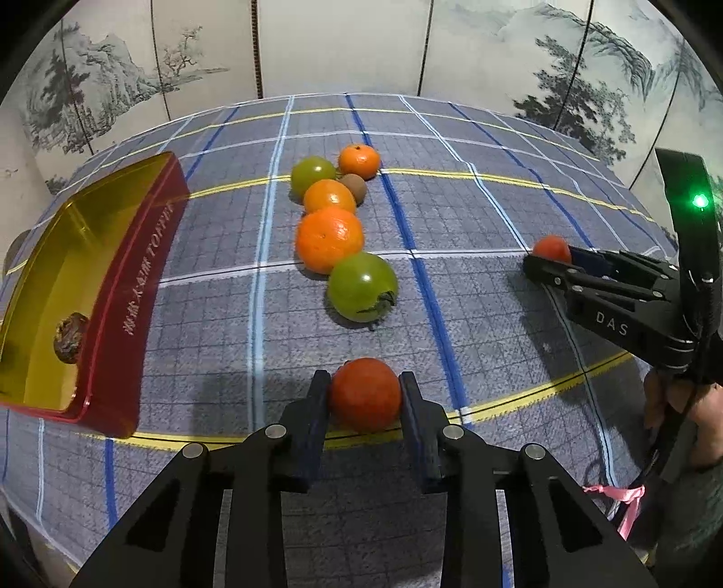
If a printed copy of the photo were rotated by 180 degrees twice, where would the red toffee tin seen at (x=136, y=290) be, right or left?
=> left
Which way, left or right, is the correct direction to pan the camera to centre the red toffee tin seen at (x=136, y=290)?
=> left
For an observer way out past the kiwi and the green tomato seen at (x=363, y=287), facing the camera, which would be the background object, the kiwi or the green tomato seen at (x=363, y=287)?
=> the green tomato
